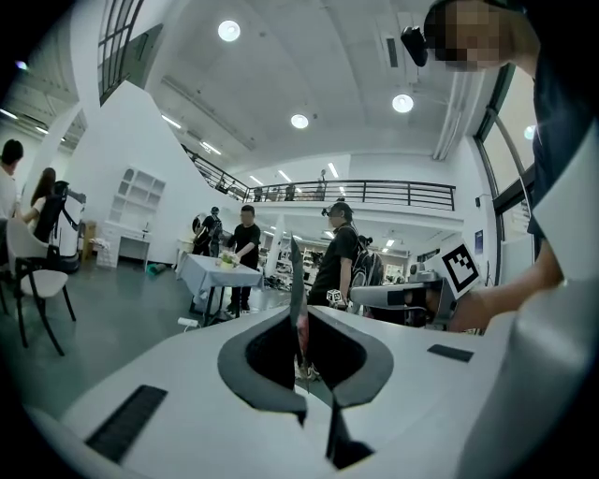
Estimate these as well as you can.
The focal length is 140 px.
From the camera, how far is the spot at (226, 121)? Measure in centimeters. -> 503.2 centimeters.
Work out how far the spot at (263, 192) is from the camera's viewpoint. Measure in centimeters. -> 673.6 centimeters.
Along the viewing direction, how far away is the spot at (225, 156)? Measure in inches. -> 301.1 inches.
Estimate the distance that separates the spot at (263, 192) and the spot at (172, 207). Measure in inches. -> 174.4 inches.
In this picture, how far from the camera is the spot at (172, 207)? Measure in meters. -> 2.802 meters.
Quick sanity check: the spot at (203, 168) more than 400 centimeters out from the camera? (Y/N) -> Y.
